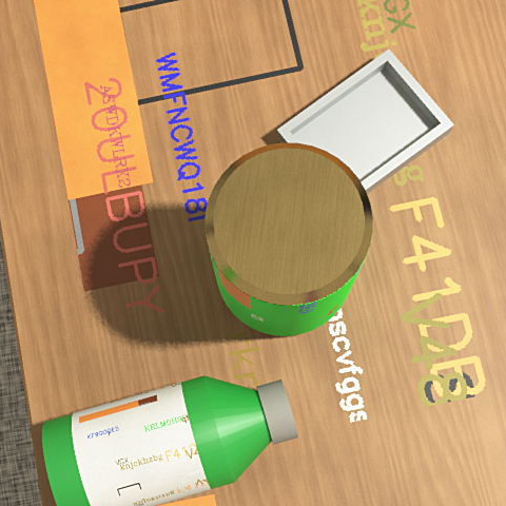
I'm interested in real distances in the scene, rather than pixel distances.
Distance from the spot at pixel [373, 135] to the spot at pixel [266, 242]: 14.8 centimeters
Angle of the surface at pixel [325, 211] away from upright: 90 deg
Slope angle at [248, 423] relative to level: 32 deg
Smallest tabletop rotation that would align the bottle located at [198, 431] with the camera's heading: 77 deg
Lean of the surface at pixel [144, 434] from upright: 78 deg
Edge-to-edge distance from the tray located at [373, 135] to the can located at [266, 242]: 0.6 centimeters
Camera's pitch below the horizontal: 77 deg
